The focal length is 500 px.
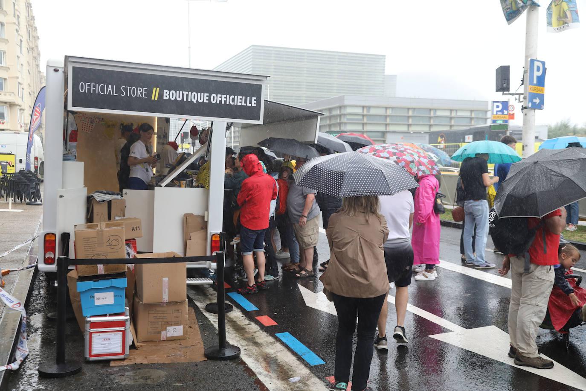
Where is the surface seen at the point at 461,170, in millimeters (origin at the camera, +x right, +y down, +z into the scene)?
(2802, -407, 8234)

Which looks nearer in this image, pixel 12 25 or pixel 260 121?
pixel 260 121

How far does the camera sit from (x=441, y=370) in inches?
170

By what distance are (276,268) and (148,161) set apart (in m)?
2.50

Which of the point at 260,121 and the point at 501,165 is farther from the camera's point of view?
the point at 501,165

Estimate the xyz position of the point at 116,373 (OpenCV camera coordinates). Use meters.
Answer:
(-1.44, 1.45, 4.05)

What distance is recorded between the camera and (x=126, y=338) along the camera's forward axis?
4309 millimetres

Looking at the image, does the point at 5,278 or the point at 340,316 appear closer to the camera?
the point at 340,316

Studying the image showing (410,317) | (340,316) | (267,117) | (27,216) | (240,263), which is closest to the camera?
(340,316)

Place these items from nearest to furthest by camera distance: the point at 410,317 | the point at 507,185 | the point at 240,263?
the point at 507,185 → the point at 410,317 → the point at 240,263

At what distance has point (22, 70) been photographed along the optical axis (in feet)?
182

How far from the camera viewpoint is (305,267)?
7883mm

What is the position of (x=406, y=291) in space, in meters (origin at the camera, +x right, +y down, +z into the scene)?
(1.12, 0.95, 4.89)

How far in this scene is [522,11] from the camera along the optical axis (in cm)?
1195

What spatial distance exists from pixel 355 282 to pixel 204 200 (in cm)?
314

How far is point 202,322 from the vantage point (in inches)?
214

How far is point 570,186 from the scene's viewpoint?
3936 millimetres

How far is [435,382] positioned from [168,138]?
789cm

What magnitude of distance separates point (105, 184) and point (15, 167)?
16.7m

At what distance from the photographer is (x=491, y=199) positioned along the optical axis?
9102 mm

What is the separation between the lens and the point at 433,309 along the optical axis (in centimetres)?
611

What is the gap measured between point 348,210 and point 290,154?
464 centimetres

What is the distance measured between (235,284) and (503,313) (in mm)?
3601
